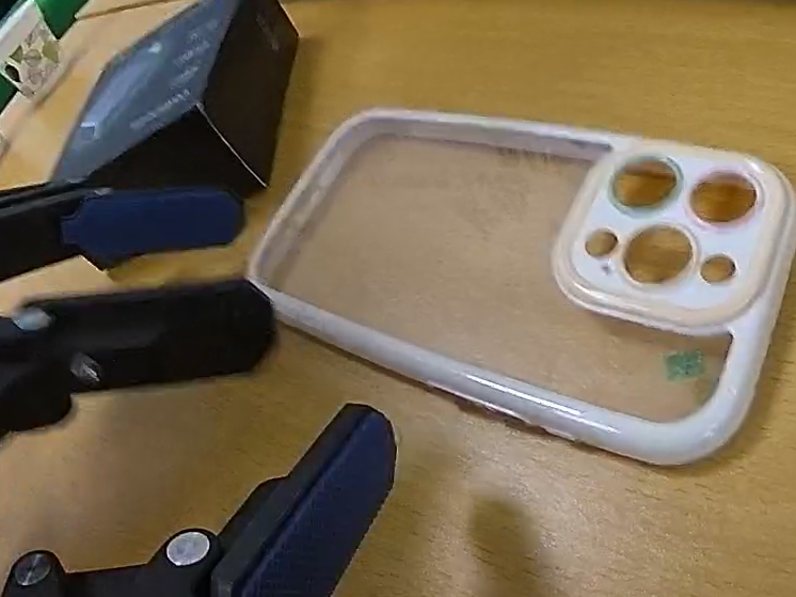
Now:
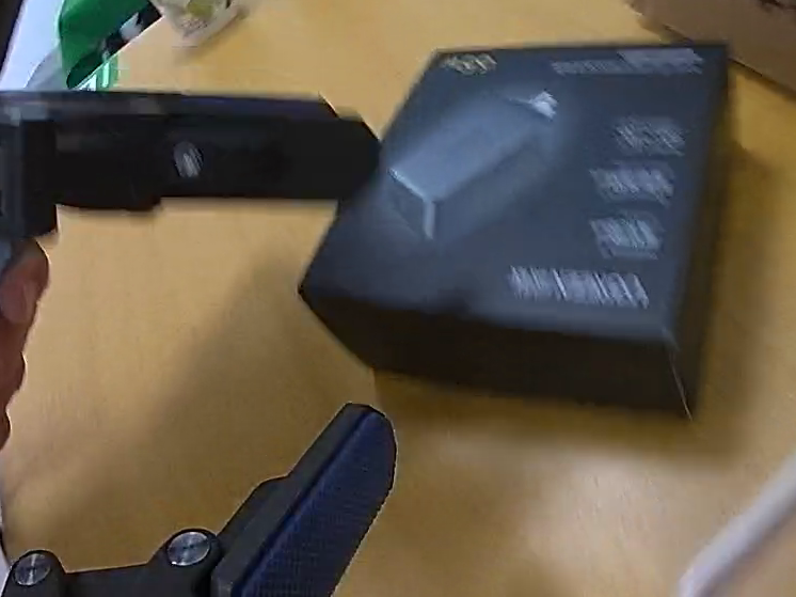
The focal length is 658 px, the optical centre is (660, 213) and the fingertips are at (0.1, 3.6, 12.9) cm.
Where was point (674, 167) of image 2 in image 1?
[212, 35]
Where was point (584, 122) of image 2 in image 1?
[173, 43]
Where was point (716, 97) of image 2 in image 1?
out of view
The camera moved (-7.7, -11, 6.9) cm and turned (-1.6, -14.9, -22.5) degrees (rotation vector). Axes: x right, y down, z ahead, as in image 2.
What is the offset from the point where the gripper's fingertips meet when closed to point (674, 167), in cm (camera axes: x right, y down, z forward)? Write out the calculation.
Match in image 1: (212, 35)
Lens distortion: too large to triangulate
Estimated depth: about 16.0 cm
Right of the camera = (x - centre x) * depth / focal length = (674 - 660) * 16.0 / 658 = 0.3 cm
Down from the camera = (y - centre y) * depth / focal length = (167 - 213) * 16.0 / 658 = -1.1 cm
From the fingertips = (right, down, depth) - fingertips = (0.3, -1.1, 16.0) - (0.1, 3.6, 12.9) = (0.2, -4.7, 3.1) cm
Between the fingers? no
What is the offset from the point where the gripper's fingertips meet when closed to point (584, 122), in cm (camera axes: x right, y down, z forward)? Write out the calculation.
Match in image 1: (173, 43)
Lens distortion: too large to triangulate
Estimated depth: about 17.5 cm
Right of the camera = (x - centre x) * depth / focal length = (584 - 660) * 17.5 / 658 = -2.0 cm
Down from the camera = (y - centre y) * depth / focal length = (122 - 213) * 17.5 / 658 = -2.4 cm
From the fingertips = (right, down, depth) - fingertips = (-2.0, -2.4, 17.5) - (0.1, 3.6, 12.9) = (-2.1, -6.0, 4.6) cm
Between the fingers? no
